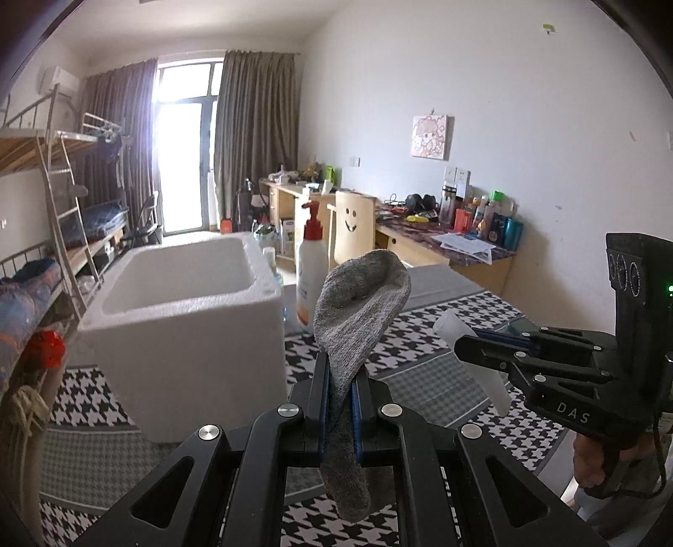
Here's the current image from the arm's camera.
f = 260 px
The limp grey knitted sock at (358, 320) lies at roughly 4.9in from the camera.
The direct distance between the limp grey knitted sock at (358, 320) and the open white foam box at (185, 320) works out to 4.6in.
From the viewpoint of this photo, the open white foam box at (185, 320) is 6.0in away.
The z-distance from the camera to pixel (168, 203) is 114.7in.
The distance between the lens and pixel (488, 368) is 6.1in.
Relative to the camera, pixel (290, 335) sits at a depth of 15.3in.
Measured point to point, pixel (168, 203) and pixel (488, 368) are 154.9in apart.
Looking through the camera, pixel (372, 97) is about 65.9in away.
